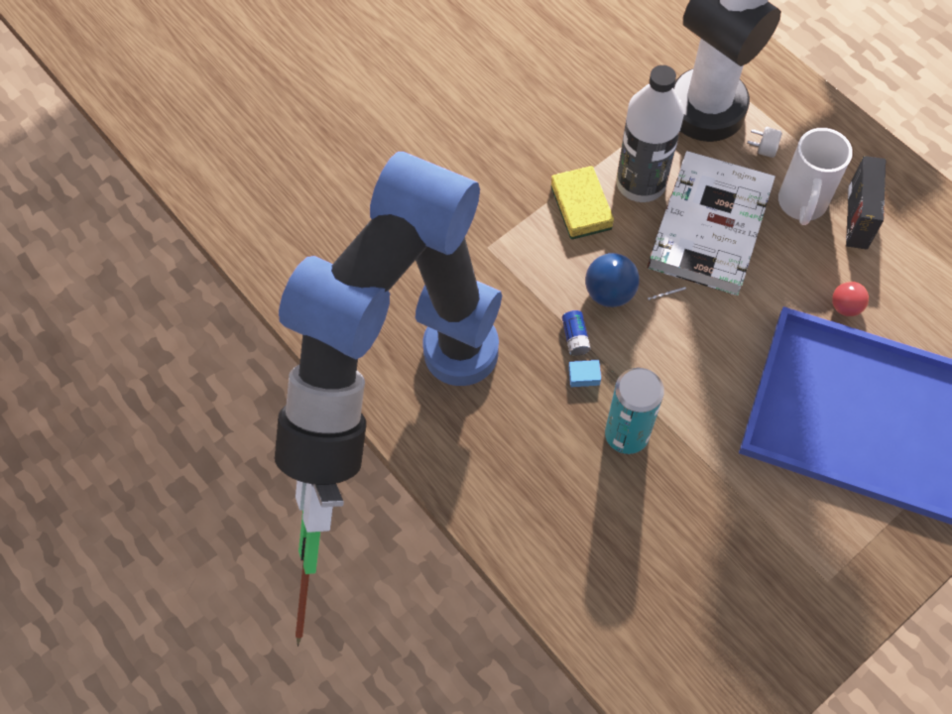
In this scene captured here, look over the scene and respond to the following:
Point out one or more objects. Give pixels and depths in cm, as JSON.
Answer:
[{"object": "mug", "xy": [811, 182], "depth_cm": 142.2}, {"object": "bottle", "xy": [650, 138], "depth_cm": 138.7}]

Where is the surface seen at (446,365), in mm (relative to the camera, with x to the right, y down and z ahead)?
(-35, 10, 1370)

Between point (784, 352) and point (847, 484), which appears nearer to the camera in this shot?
point (847, 484)

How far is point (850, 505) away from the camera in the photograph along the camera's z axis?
132.5 cm

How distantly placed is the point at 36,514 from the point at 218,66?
111.8cm

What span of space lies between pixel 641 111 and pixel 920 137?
1567mm

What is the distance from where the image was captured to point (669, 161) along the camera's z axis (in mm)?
1447

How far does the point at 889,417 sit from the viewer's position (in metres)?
1.368

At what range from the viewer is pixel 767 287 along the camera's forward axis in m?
1.452

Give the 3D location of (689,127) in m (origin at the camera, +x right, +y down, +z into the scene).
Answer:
(0.285, -0.306, 1.533)

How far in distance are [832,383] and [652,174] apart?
342mm

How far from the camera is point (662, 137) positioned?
1.385 m

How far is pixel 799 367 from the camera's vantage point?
1399mm

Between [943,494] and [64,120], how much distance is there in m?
2.182

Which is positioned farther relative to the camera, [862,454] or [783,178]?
[783,178]

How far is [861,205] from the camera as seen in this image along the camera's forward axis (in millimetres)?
1423

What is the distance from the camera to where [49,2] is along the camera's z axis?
5.489 feet

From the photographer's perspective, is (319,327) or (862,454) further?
(862,454)
